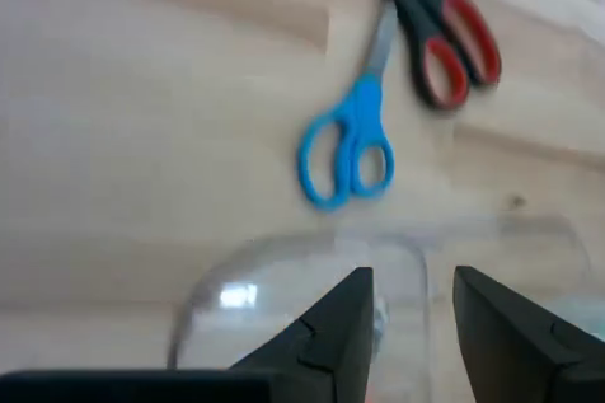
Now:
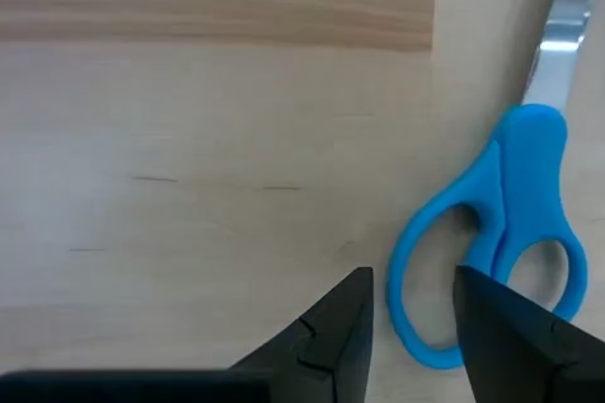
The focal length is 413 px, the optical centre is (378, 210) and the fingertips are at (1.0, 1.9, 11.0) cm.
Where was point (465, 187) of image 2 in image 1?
[339, 110]
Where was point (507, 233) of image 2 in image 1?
[357, 138]
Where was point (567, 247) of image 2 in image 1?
[385, 149]
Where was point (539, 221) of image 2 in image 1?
[372, 133]
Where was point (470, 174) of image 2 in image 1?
[341, 105]
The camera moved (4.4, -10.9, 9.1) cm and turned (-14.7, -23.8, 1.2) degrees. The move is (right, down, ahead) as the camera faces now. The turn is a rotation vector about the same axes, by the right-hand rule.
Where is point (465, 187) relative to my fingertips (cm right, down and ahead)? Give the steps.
In image 1: (339, 110)
Lens distortion: small
Without the rotation = (339, 110) rotated by (14.7, 23.8, -1.2) degrees = (518, -24)
Disparity in y = -24 - 187 = -211 px
Pixels from centre = -24 - 210 = -234 px
Depth = (focal length * move down - pixels from centre * move ahead) / disparity = (413 * (-10.9) - (-234) * 9.1) / (-211) = (-4501.7 - (-2129.4)) / (-211) = -2372.3 / (-211) = 11.2 cm
Right of the camera = (x - centre x) * depth / focal length = (465 - 378) * 11.2 / 413 = 2.4 cm
Down from the camera = (y - centre y) * depth / focal length = (187 - 210) * 11.2 / 413 = -0.6 cm
From the fingertips = (right, down, depth) - fingertips = (2.4, -0.6, 11.2) - (1.0, 1.9, 11.0) = (1.4, -2.5, 0.2) cm
Between the fingers? no
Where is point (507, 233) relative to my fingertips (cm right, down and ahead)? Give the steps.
In image 1: (357, 138)
Lens distortion: small
Without the rotation = (357, 138) rotated by (14.7, 23.8, -1.2) degrees = (540, 8)
Disparity in y = 8 - 233 = -225 px
Pixels from centre = 8 - 210 = -202 px
Depth = (focal length * move down - pixels from centre * move ahead) / disparity = (413 * (-10.9) - (-202) * 9.1) / (-225) = (-4501.7 - (-1838.2)) / (-225) = -2663.5 / (-225) = 11.8 cm
Right of the camera = (x - centre x) * depth / focal length = (507 - 378) * 11.8 / 413 = 3.7 cm
Down from the camera = (y - centre y) * depth / focal length = (233 - 210) * 11.8 / 413 = 0.7 cm
From the fingertips = (right, down, depth) - fingertips = (3.7, 0.7, 11.8) - (1.0, 1.9, 11.0) = (2.7, -1.2, 0.8) cm
Between the fingers? maybe
